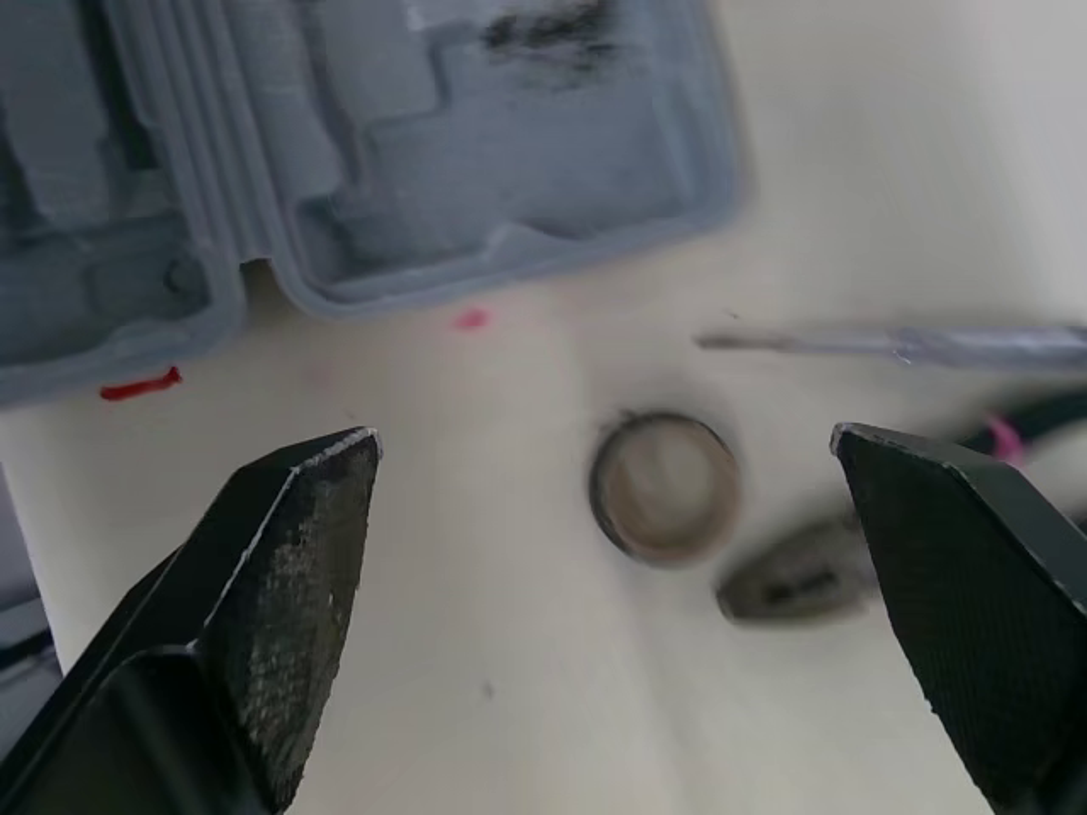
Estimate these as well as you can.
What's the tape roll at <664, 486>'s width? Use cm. Maybe 4.2 cm.
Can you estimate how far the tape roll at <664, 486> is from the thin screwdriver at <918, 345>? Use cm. Straight line: 8.4 cm.
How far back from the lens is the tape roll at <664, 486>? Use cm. The tape roll at <664, 486> sits about 17.8 cm away.
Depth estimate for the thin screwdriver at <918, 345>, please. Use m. It's 0.189 m away.
